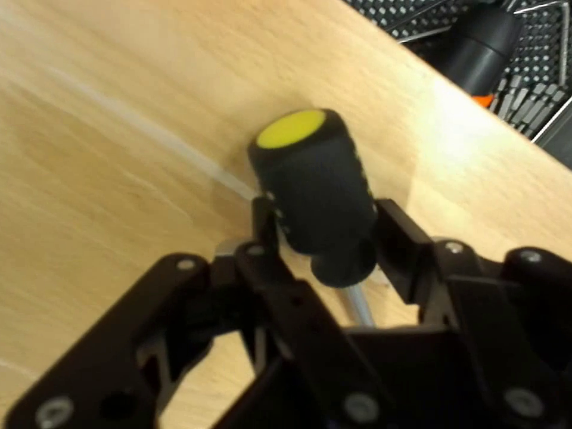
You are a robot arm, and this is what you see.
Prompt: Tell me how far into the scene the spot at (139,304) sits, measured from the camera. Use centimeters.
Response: Approx. 10.2 centimeters

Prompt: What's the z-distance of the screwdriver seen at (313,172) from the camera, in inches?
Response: Approx. 5.4 inches

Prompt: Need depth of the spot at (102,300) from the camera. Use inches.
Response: Approx. 7.3 inches

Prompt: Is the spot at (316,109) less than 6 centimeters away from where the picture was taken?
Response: No

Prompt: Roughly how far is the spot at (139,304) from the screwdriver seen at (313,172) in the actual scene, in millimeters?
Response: Approx. 66 millimeters

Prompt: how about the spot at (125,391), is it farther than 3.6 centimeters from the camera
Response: Yes

